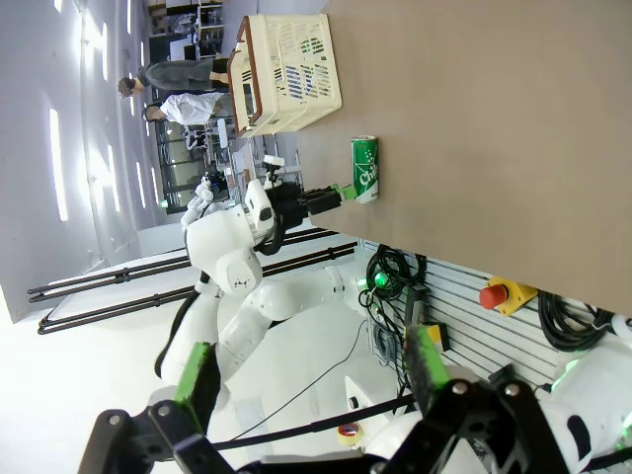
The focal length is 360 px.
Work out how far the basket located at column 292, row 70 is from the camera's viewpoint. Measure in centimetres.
About 74.5 cm.

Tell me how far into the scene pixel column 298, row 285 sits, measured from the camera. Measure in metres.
About 0.991 m.

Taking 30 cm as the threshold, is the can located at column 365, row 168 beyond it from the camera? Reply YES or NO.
YES.

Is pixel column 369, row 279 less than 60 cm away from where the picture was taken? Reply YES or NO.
NO.

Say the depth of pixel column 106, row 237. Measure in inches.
About 160.8 in.

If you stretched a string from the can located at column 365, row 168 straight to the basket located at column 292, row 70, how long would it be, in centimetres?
About 28.9 cm.

